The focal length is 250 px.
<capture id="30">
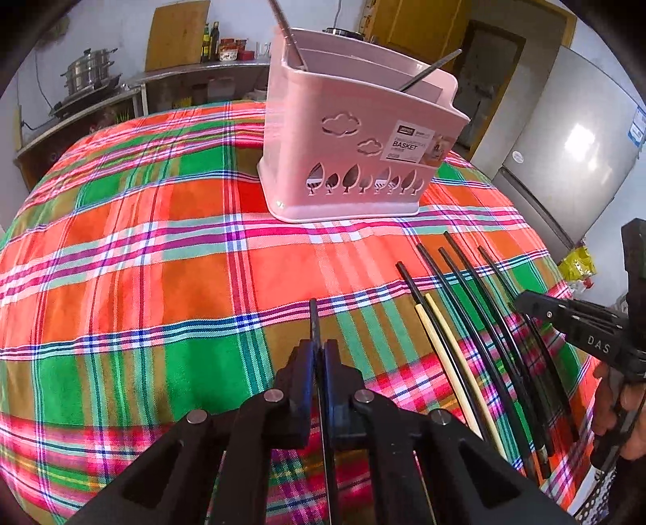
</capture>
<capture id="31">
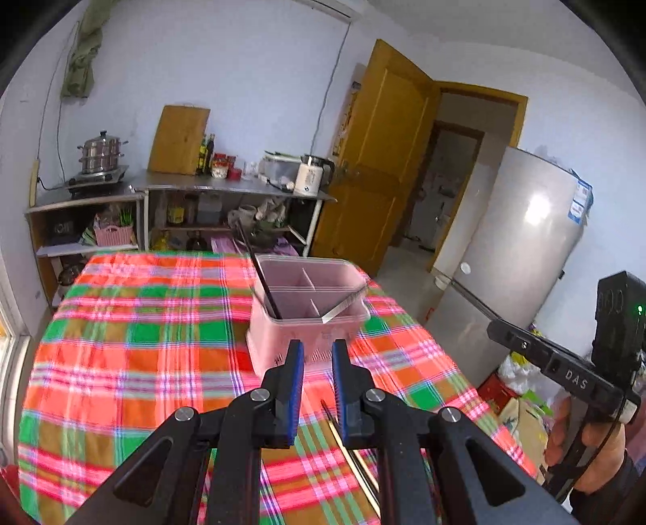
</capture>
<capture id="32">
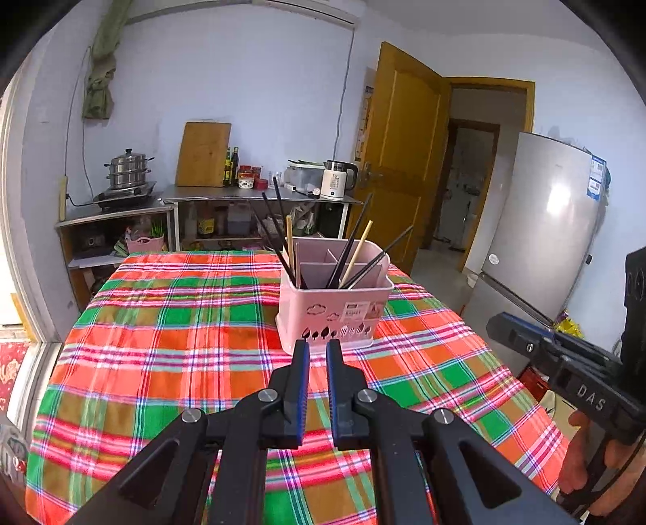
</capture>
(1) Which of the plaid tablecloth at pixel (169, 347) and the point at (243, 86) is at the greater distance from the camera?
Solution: Looks like the point at (243, 86).
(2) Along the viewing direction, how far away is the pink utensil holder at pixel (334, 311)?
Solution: That's 0.326 m.
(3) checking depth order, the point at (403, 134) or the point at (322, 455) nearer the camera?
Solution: Looks like the point at (322, 455).
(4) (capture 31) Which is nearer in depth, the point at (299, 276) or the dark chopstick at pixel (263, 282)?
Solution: Pretty sure it's the dark chopstick at pixel (263, 282).
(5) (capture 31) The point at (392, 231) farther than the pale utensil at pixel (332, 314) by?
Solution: Estimated 1.854 m.
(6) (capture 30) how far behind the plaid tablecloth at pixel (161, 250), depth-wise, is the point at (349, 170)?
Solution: About 0.022 m further away.
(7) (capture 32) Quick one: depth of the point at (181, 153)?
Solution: Roughly 1.262 m from the viewpoint.
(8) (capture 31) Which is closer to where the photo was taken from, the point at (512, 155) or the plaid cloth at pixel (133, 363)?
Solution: The closer one is the plaid cloth at pixel (133, 363).
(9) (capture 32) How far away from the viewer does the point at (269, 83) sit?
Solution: It's 1.279 m away.
